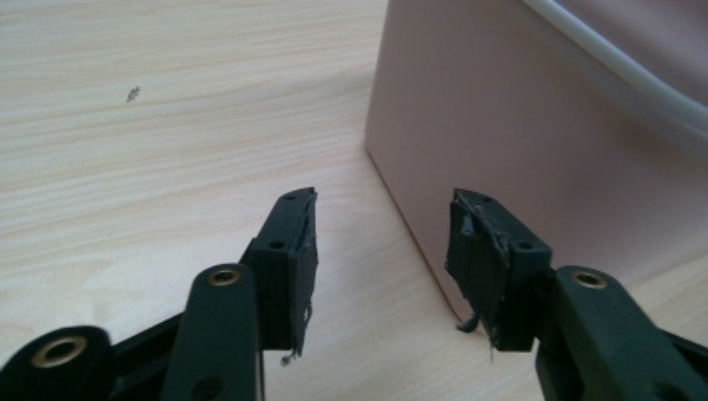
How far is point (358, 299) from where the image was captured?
0.565ft

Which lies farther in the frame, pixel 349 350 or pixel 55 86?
pixel 55 86

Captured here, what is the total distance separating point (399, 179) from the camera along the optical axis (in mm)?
197

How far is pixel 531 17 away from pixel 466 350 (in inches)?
5.41

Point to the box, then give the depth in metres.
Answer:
(533, 142), 0.115 metres

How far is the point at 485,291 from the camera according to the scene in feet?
0.269

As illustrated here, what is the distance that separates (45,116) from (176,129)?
0.244 feet

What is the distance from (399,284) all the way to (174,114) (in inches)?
6.86

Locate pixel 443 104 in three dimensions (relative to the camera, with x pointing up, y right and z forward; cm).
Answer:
(3.8, 3.6, 14.4)

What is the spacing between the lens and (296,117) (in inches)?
9.55

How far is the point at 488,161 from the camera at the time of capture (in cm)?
12.2

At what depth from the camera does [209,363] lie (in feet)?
0.168

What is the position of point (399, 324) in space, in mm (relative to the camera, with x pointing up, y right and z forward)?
(-58, 22, 168)

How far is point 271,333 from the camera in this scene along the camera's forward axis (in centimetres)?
7.5

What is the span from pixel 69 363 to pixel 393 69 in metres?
0.163

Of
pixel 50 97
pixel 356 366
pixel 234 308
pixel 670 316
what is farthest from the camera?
pixel 50 97

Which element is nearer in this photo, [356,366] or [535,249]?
[535,249]

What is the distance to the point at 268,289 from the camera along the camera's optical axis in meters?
0.074
